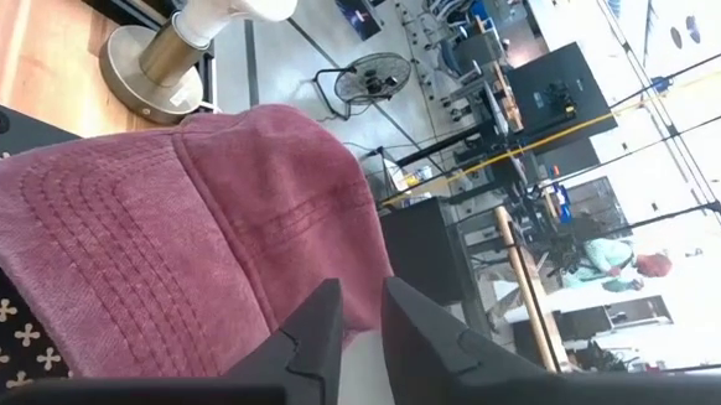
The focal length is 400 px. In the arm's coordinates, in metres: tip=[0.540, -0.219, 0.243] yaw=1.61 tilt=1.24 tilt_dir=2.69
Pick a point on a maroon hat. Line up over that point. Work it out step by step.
Maroon hat: at (167, 248)
Where the gripper would land: (212, 339)
Offset right in the picture ≈ -0.024 m
Offset up in the picture ≈ 0.026 m
Picture right, in the arm's axes = (cos(yaw), sin(yaw)) = (cos(1.61), sin(1.61)) = (-0.039, 0.999)
Picture up, in the arm's axes = (-sin(yaw), cos(yaw)) = (-0.999, -0.039)
Move = offset right · picture right + offset up · picture up = -0.024 · (-0.039, 0.999) + 0.026 · (-0.999, -0.039) = (-0.025, -0.025) m
New position = tip + move = (0.540, -0.219) + (-0.025, -0.025) = (0.515, -0.244) m
Length of the move = √((-0.025)² + (-0.025)²) = 0.035 m
Lined up before the move (within 0.02 m)? 0.035 ≥ 0.02, so no
